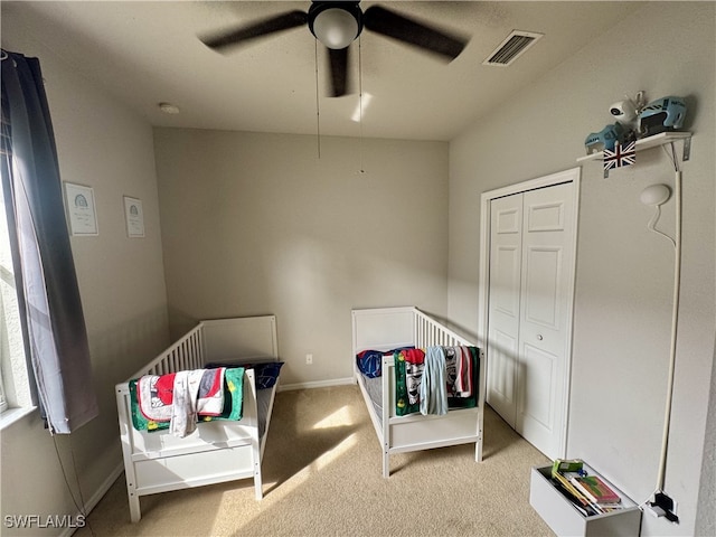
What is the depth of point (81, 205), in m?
1.736
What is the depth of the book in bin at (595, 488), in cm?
155.1
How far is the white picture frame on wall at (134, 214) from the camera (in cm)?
229.1
